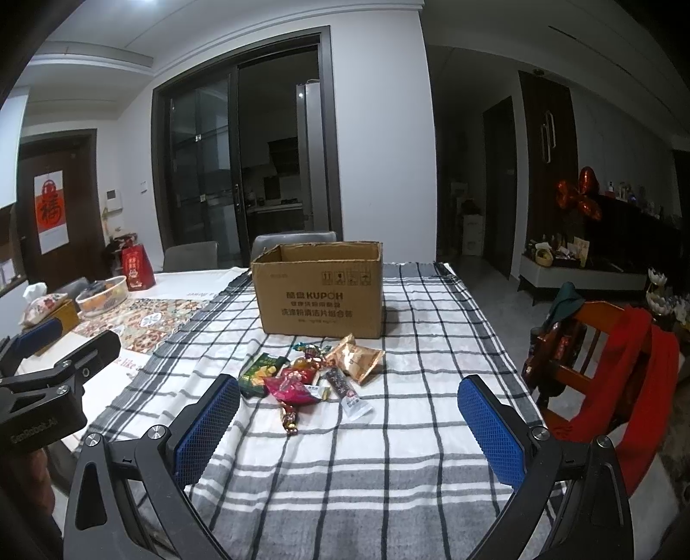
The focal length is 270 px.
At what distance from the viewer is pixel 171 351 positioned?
46.6 centimetres

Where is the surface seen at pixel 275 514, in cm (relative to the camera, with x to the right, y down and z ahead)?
(-7.4, 22.0, 19.4)

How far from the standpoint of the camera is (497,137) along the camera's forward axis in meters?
2.465

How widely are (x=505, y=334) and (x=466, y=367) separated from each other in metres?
1.598

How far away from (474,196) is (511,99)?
162.8 centimetres

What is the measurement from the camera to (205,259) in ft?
3.419

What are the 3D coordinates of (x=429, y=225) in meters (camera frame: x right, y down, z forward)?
(0.504, -0.449, 1.577)

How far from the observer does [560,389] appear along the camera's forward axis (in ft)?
1.660

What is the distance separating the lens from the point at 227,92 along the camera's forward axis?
1.406 m

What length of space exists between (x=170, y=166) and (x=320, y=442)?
239.4 centimetres

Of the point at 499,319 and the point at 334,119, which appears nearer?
the point at 334,119

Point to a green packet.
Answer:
[260, 372]

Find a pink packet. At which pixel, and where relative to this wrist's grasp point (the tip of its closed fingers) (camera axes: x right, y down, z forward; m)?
(293, 389), offset (-0.075, 0.087, 0.203)

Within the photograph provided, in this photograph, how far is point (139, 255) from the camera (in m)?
0.831

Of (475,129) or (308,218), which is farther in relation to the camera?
(475,129)

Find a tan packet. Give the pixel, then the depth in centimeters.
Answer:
(357, 359), 39.5 centimeters

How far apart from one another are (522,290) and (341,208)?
2045mm

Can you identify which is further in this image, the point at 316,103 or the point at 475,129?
the point at 475,129

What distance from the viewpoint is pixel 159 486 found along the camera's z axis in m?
0.040

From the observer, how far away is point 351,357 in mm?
397

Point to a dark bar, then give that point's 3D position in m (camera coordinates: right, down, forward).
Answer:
(345, 389), at (-0.005, 0.128, 0.350)
